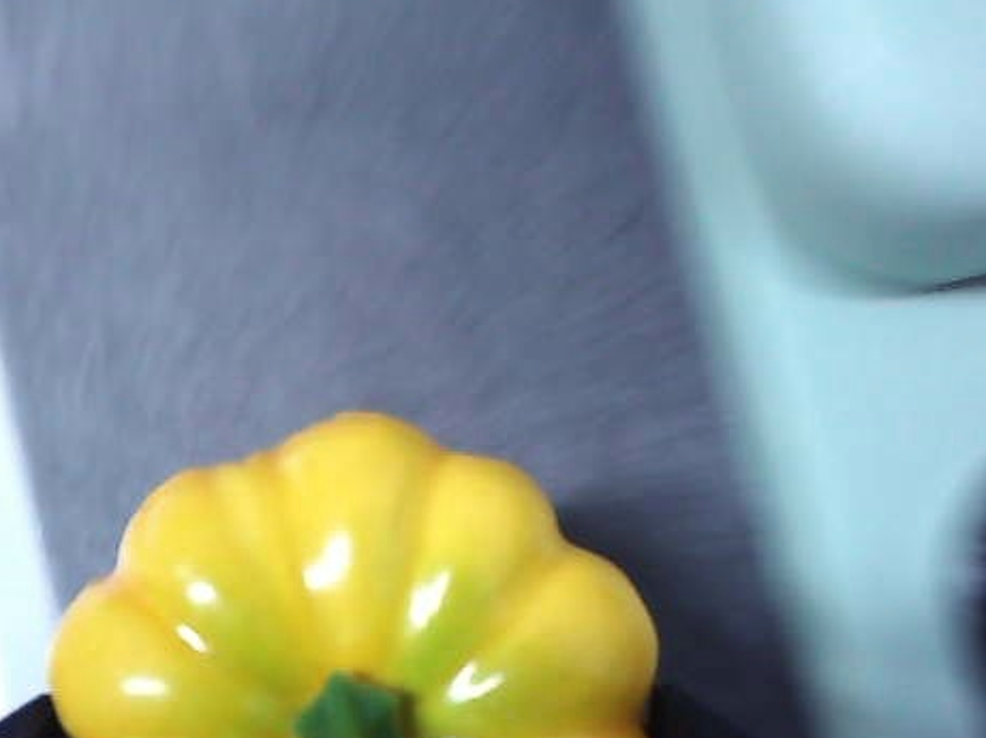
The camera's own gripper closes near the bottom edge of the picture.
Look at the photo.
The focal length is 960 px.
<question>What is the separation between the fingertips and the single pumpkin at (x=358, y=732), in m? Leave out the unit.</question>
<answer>0.023</answer>
